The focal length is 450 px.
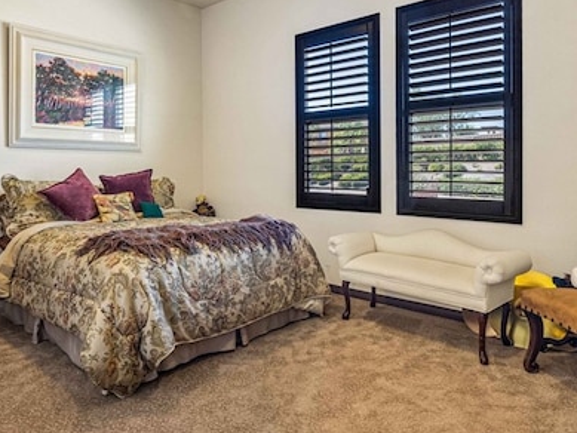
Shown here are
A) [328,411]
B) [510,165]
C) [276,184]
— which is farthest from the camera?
[276,184]

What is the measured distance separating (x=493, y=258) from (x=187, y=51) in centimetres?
400

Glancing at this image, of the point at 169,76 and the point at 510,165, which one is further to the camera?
the point at 169,76

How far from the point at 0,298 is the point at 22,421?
166 cm

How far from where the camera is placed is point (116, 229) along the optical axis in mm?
3120

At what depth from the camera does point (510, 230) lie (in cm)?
314

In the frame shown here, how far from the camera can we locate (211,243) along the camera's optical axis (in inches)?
109

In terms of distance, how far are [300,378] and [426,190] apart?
6.01ft

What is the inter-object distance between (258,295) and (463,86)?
6.90 feet

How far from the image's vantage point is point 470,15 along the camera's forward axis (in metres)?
3.19

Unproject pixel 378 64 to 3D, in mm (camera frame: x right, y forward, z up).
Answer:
(755, 3685, 1278)

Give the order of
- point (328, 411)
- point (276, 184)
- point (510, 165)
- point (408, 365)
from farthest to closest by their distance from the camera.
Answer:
1. point (276, 184)
2. point (510, 165)
3. point (408, 365)
4. point (328, 411)

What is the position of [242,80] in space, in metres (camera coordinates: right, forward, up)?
(-0.50, 4.78, 1.49)

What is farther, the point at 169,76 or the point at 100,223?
the point at 169,76

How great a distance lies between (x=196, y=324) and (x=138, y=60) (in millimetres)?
3144

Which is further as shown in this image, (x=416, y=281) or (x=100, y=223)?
(x=100, y=223)

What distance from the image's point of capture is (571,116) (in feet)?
9.28

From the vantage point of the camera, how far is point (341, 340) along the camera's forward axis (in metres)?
3.00

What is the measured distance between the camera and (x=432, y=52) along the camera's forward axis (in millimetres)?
3389

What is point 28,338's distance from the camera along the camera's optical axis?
10.0 ft

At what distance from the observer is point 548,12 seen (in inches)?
113

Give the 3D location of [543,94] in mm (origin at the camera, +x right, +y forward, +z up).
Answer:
(1675, 2926, 810)

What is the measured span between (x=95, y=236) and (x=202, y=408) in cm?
124
